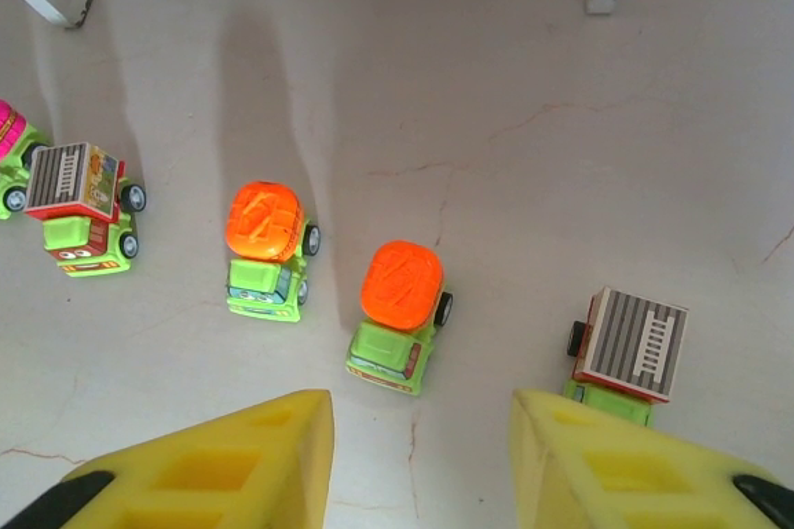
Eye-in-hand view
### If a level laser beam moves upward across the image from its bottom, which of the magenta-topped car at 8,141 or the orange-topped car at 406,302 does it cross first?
the orange-topped car

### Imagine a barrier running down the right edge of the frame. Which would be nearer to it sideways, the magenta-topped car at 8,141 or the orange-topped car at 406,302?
the orange-topped car

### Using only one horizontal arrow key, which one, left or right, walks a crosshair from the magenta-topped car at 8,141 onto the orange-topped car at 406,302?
right

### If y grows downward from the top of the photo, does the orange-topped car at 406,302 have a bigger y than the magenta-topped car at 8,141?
yes

